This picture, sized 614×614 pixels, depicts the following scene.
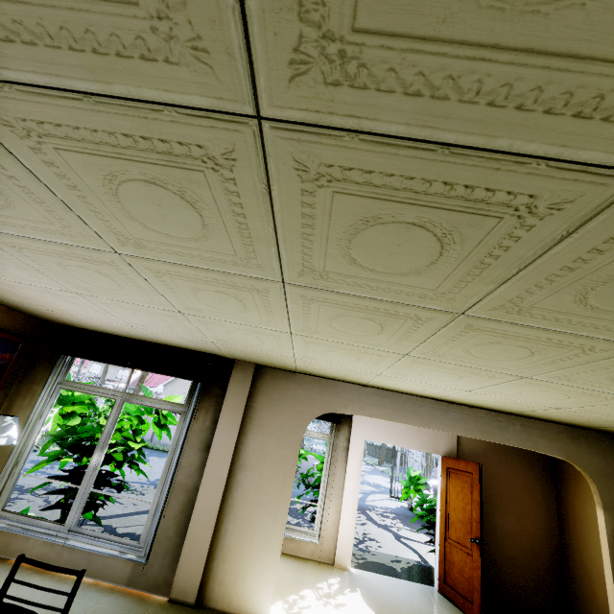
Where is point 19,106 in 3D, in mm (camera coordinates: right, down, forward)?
(-885, -616, 945)

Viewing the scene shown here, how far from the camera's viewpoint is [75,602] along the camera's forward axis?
3.14 meters

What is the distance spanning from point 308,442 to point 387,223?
2697 inches

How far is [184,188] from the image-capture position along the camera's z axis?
1.15 m

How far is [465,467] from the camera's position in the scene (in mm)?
5285

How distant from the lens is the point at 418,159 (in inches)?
33.4

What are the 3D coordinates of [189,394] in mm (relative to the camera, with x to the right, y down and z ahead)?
(-1676, 1252, 4379)

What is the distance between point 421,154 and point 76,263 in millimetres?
2277

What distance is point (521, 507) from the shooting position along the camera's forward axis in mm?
5668

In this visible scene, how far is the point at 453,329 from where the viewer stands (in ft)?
6.25

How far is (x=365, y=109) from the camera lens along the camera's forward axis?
0.75m

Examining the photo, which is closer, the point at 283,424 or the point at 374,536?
the point at 283,424

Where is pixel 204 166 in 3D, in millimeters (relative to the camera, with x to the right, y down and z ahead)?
(-342, -470, 1027)

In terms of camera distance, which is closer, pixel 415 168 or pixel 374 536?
pixel 415 168

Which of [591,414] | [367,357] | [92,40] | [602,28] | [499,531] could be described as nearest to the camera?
[602,28]

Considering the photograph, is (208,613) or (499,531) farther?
(499,531)

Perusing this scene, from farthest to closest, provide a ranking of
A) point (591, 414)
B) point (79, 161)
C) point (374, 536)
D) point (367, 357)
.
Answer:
point (374, 536)
point (591, 414)
point (367, 357)
point (79, 161)

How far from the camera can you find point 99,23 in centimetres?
68

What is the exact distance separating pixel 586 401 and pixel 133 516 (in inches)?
324

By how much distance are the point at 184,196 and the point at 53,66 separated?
1.57 ft

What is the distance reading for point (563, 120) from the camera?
686mm

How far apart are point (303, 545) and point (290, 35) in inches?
267

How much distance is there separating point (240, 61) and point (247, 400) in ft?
13.6
